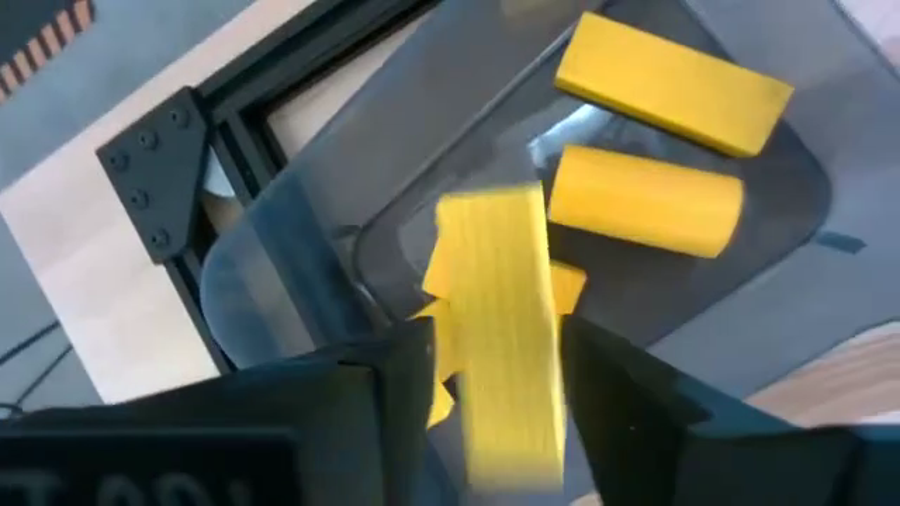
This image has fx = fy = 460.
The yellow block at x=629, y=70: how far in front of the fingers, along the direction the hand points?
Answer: That'd be 7.9 cm.
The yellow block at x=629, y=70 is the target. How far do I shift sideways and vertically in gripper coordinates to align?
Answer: The sideways and vertical offset from the gripper's axis to the yellow block at x=629, y=70 is 5.2 cm to the right and 6.3 cm up.
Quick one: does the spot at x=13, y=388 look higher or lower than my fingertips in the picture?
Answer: The spot at x=13, y=388 is lower in the picture.
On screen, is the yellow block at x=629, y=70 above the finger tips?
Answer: Yes.
